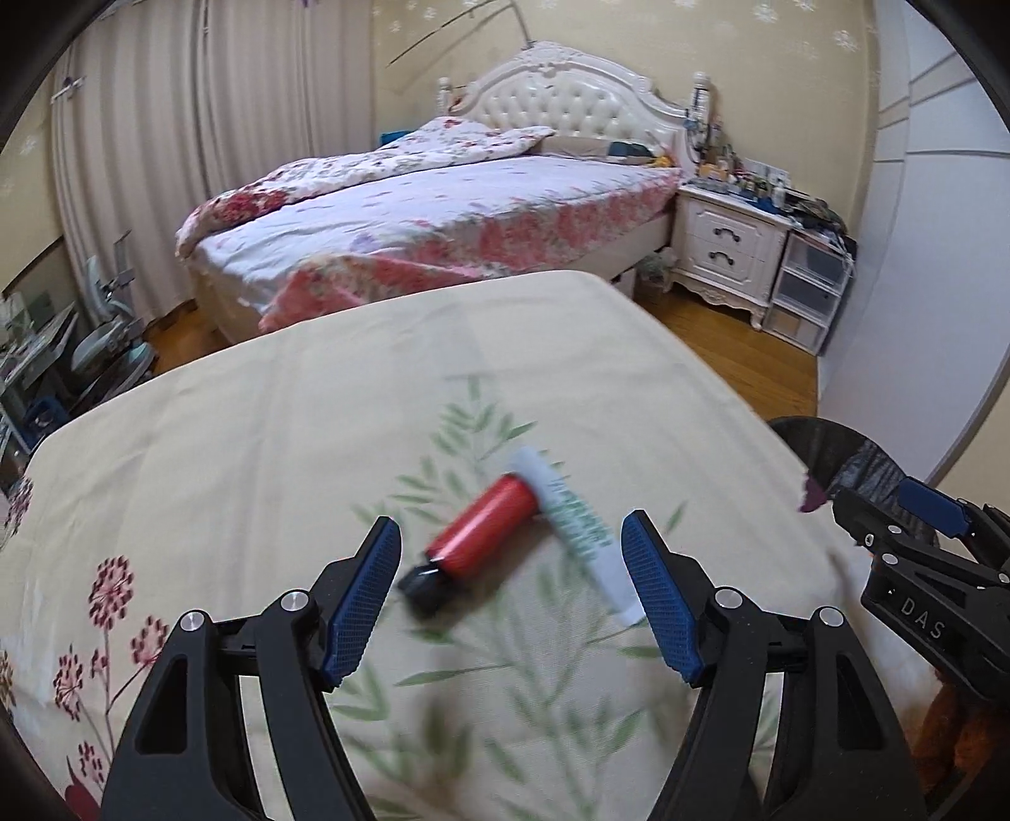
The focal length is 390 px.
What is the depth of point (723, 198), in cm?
128.2
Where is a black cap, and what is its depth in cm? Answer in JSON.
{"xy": [429, 588], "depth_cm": 13.5}
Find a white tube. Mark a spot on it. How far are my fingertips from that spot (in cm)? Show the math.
Where the fingertips would meet: pixel (510, 525), depth ≈ 13.1 cm
White tube: pixel (580, 528), depth ≈ 16.0 cm
Ahead = object depth − fingertip depth = 16.0 − 13.1 = 2.9 cm
Right of the fingertips ≈ 3.0 cm
Down from the fingertips ≈ 1.0 cm
Total distance = √(ahead² + right² + down²) = √(2.9² + 3.0² + 1.0²) = 4.3 cm
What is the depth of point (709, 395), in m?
0.236
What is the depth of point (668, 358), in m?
0.265
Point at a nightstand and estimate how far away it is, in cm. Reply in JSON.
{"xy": [727, 243], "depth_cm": 138.8}
